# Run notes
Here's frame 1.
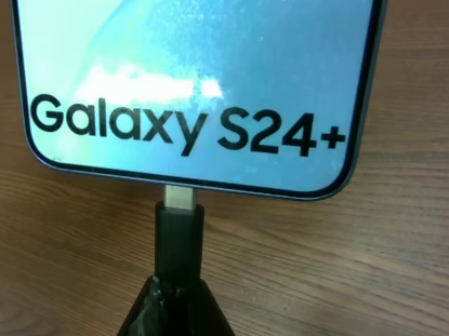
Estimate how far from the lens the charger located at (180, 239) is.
about 0.084 m

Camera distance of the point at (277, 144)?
about 0.073 m

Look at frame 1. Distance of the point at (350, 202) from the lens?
about 0.342 m

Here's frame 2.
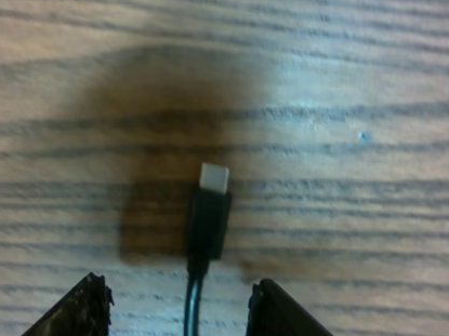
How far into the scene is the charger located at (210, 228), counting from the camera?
about 0.104 m

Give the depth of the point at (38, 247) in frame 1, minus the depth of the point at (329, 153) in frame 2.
0.313 m

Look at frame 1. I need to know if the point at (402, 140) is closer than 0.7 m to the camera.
yes

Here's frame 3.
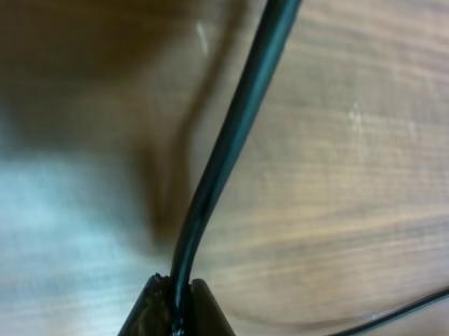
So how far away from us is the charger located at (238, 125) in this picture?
about 0.073 m

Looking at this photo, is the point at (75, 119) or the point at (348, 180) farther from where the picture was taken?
the point at (348, 180)

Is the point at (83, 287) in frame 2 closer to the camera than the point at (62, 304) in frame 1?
yes

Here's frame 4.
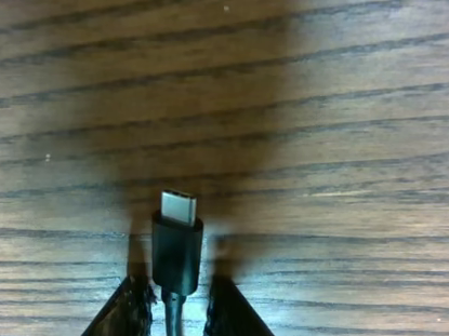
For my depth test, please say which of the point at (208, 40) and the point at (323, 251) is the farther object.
the point at (323, 251)

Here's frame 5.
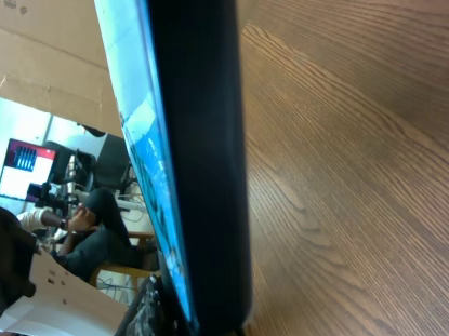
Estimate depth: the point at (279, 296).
about 0.488 m

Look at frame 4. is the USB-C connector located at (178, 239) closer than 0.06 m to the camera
no

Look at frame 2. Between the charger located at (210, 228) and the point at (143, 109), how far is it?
about 0.041 m

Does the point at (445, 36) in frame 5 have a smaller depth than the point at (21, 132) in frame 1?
yes

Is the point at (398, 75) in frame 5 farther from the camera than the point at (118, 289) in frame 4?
yes

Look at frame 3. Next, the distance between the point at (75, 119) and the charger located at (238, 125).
about 0.032 m

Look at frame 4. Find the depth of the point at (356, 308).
about 0.103 m

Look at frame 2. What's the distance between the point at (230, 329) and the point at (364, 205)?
about 0.056 m

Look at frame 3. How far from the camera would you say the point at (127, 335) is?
about 0.062 m

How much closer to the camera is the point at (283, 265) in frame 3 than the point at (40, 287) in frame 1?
0.266 m

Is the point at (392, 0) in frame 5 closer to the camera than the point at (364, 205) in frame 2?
no

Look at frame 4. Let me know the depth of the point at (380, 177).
about 0.085 m

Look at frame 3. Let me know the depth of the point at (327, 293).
about 0.167 m

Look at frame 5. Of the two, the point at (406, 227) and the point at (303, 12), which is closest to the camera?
the point at (406, 227)

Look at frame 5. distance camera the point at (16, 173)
about 2.714 m

